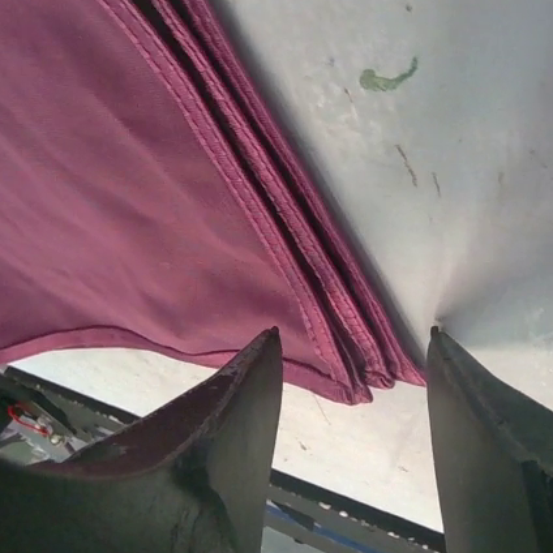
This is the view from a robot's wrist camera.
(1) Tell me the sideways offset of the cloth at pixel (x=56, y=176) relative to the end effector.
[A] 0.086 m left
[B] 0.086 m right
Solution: A
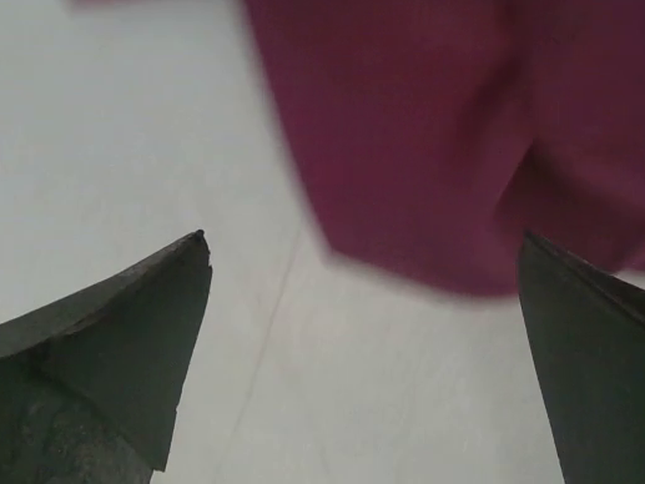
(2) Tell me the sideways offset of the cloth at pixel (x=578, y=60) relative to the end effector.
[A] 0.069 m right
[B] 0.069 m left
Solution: A
